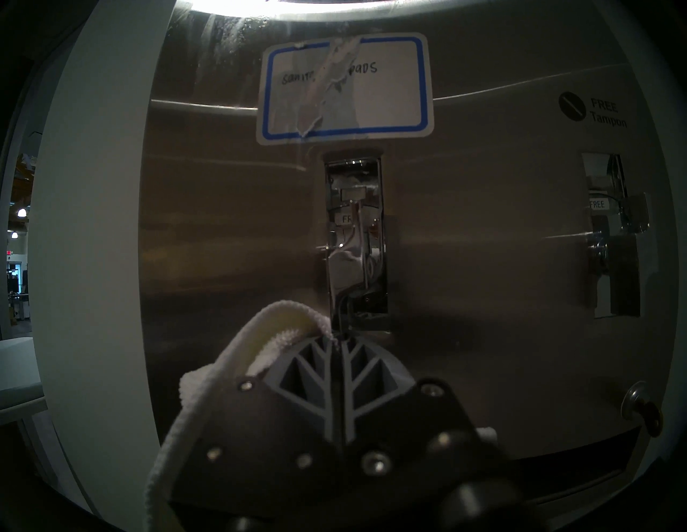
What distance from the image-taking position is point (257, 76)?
0.14 m

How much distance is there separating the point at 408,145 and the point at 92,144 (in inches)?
13.41

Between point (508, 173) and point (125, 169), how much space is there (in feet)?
1.03

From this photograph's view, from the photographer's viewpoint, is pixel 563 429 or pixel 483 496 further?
pixel 563 429

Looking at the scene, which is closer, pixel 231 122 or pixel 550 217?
pixel 550 217

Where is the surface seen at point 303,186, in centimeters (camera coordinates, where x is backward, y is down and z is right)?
(-13.9, -4.2, -1.9)

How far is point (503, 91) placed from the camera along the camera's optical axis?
0.12m

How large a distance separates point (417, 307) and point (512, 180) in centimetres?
8.0

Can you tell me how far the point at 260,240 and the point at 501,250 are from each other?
125 mm

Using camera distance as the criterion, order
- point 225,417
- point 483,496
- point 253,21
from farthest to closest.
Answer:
point 253,21 > point 225,417 > point 483,496

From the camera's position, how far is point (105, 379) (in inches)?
9.05

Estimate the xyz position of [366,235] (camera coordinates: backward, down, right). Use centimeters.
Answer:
(-13.2, -1.5, 1.4)

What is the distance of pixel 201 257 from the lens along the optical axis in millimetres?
150

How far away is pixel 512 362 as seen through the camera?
4.75 inches

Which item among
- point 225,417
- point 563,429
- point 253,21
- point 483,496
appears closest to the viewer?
point 483,496

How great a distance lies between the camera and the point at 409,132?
0.423 feet

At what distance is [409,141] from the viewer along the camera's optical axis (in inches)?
5.08

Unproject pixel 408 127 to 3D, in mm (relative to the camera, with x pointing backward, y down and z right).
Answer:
(-129, -70, 36)

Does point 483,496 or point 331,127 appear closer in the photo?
point 483,496

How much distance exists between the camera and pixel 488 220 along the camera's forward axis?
123 millimetres

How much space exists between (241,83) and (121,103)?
0.20 metres

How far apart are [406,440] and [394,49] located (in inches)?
6.94

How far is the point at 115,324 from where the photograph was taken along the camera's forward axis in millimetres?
225
